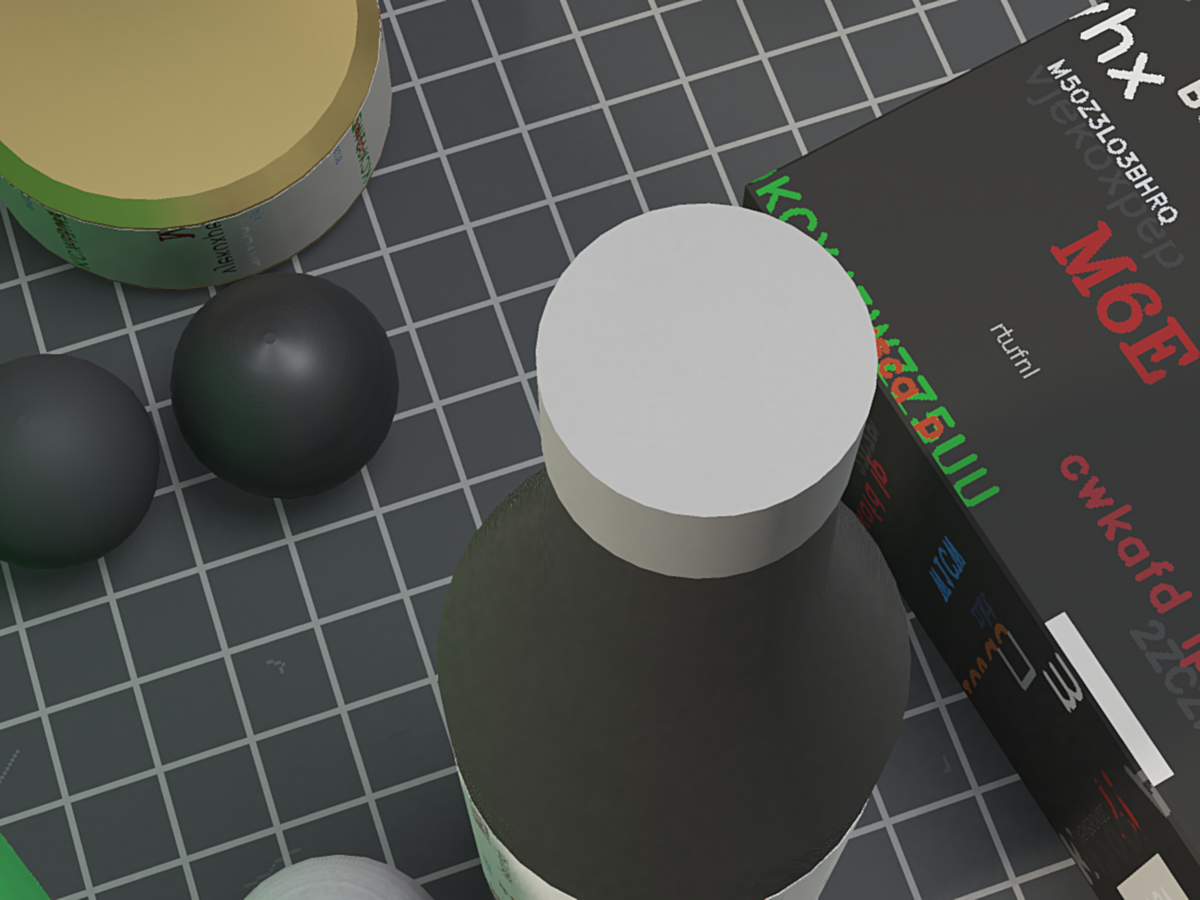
1. how far away is the spot at (1149, 53) from the camera in this shot
[A] 61.7 inches
[B] 15.9 inches
[C] 31.3 inches
[B]
2. Who's farther from the camera here, the bottle at (681, 581) or the ball at (70, 462)?
[A] the bottle
[B] the ball
[B]
3. From the viewpoint of this shot, is the spot at (251, 91) under 10 inches away?
[A] No
[B] Yes
[A]
4. How much more distant from the viewpoint is the spot at (222, 566) than the spot at (500, 846)?
[A] 12.6 inches
[B] 5.2 inches
[C] 8.1 inches
[B]
5. Along the viewing direction, how far away is the spot at (1034, 833)?
[A] 63.9 inches
[B] 16.3 inches
[C] 126.6 inches
[D] 32.3 inches
[B]
6. Next, the distance between the ball at (70, 462) and the bottle at (681, 581).
[A] 11.9 inches
[B] 8.5 inches
[B]
